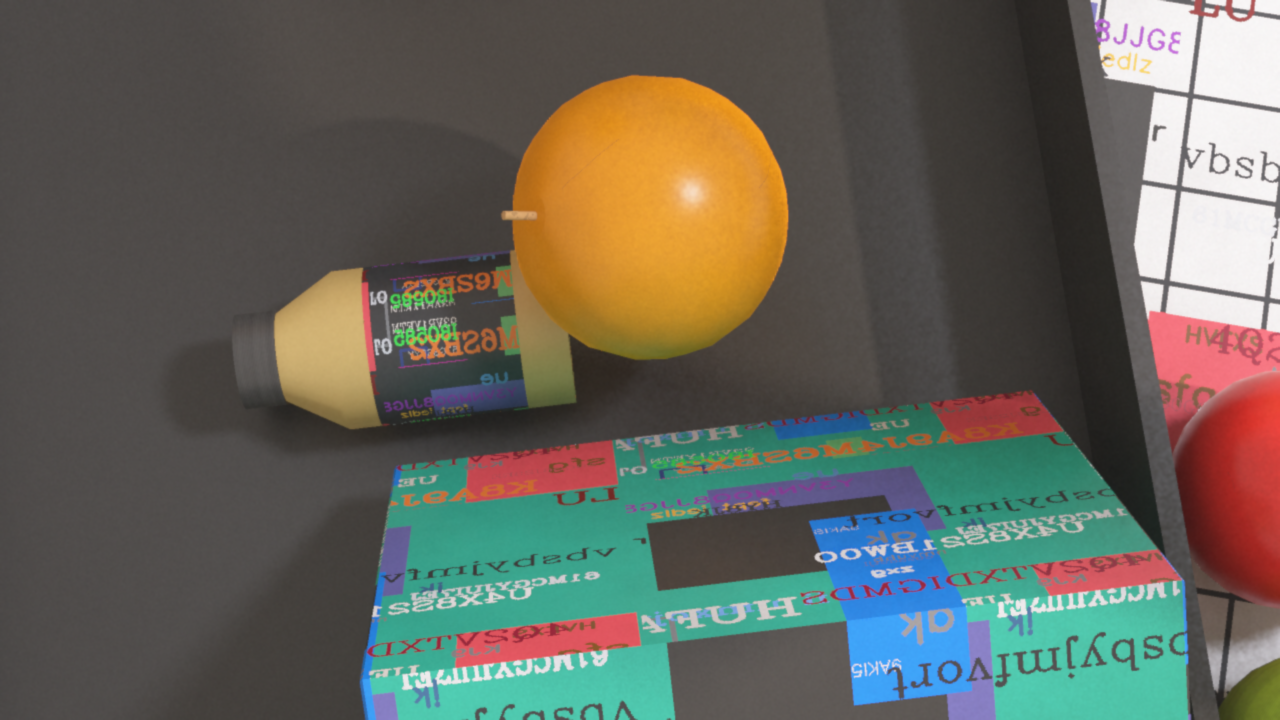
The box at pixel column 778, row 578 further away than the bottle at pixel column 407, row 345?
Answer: No.
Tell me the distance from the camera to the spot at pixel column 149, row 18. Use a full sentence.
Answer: The distance between the camera and the spot at pixel column 149, row 18 comes out to 0.75 m.
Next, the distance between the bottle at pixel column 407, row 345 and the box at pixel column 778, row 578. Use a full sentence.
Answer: distance from the bottle at pixel column 407, row 345 to the box at pixel column 778, row 578 is roughly 0.17 m
